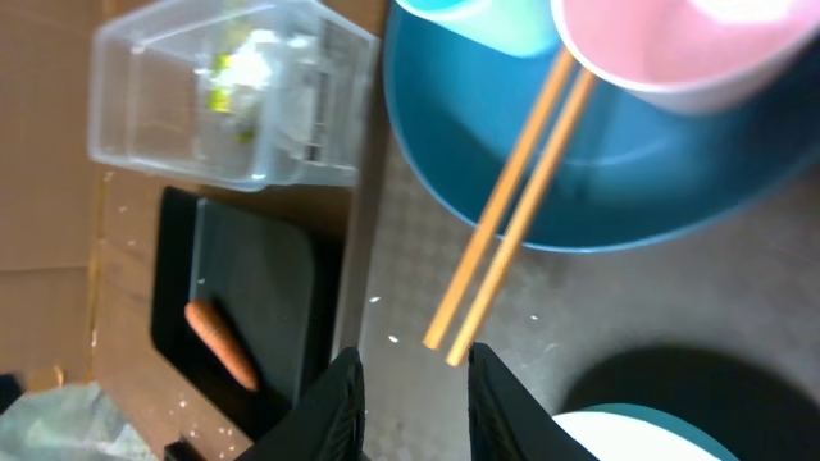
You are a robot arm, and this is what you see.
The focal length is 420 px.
**If the end effector travels 0.05 m straight along where it's pointed, does it stop short of the plate at (661,170)?**
yep

**how far should the hand go to the side and up or down to be in front of the plate at (661,170)
No need to be exact. Answer in a sentence.**
Shift 0.12 m to the right and 0.02 m up.

